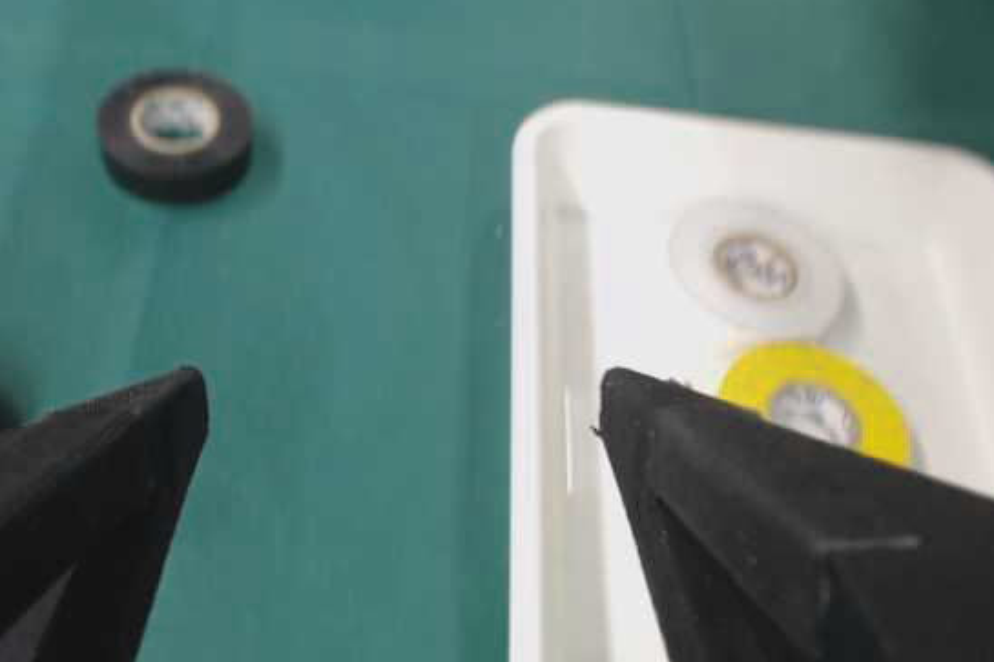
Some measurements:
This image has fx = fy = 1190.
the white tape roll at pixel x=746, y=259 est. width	7.9 cm
